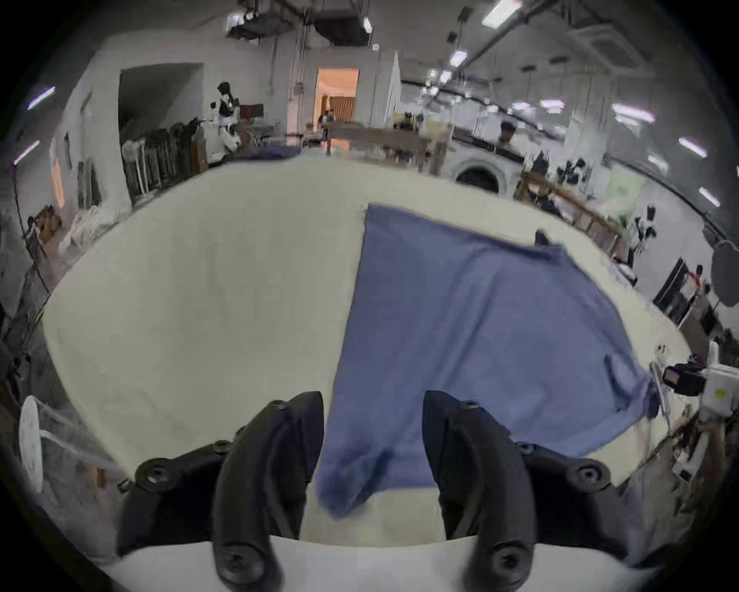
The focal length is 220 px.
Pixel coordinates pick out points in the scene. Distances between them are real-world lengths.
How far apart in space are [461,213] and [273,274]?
0.511m

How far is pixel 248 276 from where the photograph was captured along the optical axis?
0.831 ft

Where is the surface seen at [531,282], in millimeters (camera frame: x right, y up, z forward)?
(322, 28, 359)

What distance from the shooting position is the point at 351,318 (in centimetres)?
24.0

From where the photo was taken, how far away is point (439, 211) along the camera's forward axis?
20.49 inches

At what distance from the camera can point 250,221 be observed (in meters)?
0.351

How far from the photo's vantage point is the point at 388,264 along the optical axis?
0.318 m

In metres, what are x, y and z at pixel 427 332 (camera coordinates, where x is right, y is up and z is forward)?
(0.066, -0.042, 0.247)

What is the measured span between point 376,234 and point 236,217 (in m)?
0.273

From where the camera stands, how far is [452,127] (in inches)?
44.67

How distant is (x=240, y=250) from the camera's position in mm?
288

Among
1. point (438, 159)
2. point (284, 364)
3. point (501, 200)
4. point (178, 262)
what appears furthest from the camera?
point (438, 159)

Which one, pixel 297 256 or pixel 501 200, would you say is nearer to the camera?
pixel 297 256

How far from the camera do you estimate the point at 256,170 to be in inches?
23.64

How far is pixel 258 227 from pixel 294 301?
0.622ft

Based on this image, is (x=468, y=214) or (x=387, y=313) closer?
(x=387, y=313)

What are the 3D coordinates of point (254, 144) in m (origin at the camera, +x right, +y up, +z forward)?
(-2.240, 2.969, 3.222)

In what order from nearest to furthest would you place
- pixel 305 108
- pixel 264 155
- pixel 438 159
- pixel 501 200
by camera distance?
pixel 264 155 < pixel 501 200 < pixel 438 159 < pixel 305 108

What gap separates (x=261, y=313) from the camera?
21.9cm

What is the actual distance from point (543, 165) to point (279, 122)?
582.6 centimetres

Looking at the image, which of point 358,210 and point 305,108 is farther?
point 305,108

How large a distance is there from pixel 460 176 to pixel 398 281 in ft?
4.858

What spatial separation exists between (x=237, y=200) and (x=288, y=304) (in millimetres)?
361
